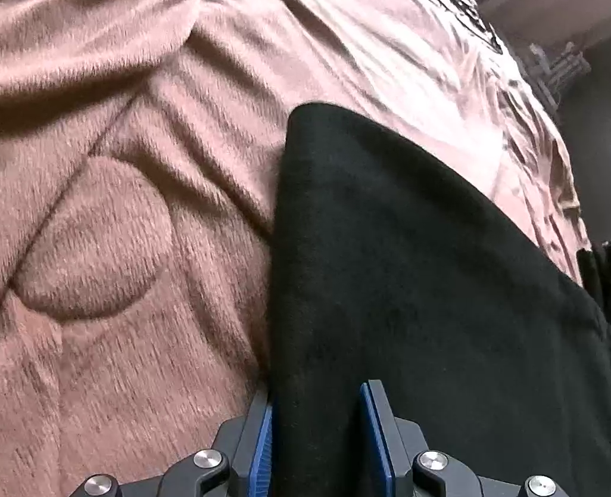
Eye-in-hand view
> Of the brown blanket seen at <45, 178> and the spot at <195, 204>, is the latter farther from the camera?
Yes
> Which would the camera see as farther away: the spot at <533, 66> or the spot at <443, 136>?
The spot at <533, 66>
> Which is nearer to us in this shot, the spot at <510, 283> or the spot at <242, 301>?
The spot at <242, 301>
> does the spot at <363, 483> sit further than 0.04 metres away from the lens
Yes
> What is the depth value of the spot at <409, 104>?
About 0.245 metres
